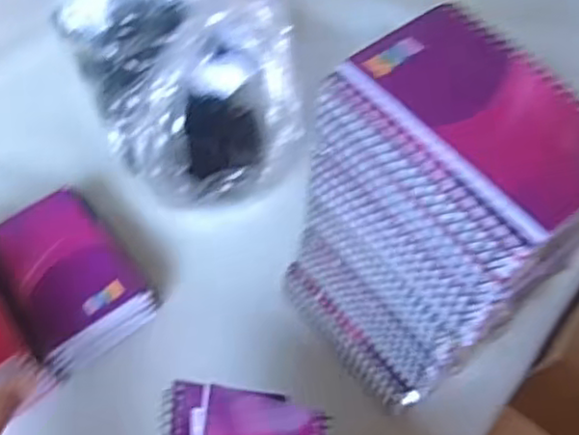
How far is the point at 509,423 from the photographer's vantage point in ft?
2.159

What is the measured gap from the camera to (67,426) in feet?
1.704

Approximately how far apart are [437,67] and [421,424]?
0.939ft

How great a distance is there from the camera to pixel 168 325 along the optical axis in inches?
22.53

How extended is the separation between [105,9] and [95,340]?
1.066 ft

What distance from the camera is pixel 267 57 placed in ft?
1.941

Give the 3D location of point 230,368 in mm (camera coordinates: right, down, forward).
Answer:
(-51, 124, 576)

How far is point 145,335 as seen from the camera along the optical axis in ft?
1.857

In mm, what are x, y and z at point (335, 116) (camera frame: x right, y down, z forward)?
(24, -55, 364)

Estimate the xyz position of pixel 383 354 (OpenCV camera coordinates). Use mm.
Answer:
(65, 96, 509)

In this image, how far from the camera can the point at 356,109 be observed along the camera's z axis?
1.153 ft

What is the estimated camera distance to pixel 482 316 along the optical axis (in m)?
0.371

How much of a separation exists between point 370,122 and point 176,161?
26.4 cm

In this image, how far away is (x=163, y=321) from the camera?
0.572 m

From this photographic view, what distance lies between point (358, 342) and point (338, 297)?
0.120 feet

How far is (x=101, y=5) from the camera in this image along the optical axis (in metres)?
0.640
